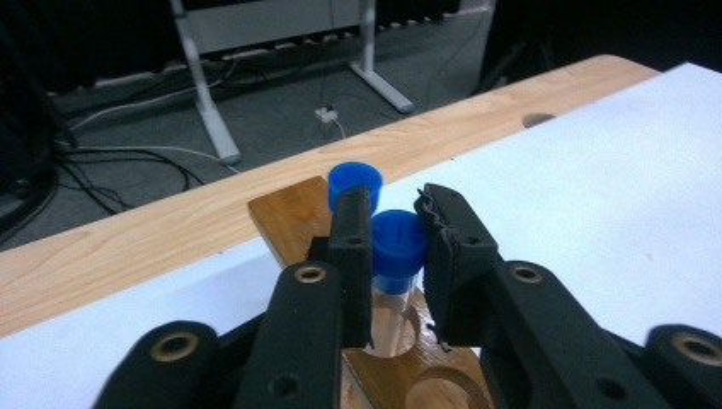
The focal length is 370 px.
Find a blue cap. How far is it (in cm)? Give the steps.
Pixel: (397, 230)
Opposite edges: (399, 210), (399, 293)
Size in pixels = 293 - 210 = 83 px
True size ≈ 2.2 cm
Distance from the camera = focal length × true size / size in pixels = 370 × 2.2 / 83 = 9.8 cm
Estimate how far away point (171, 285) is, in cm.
22.7
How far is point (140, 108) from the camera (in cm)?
158.4
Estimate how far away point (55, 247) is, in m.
0.269
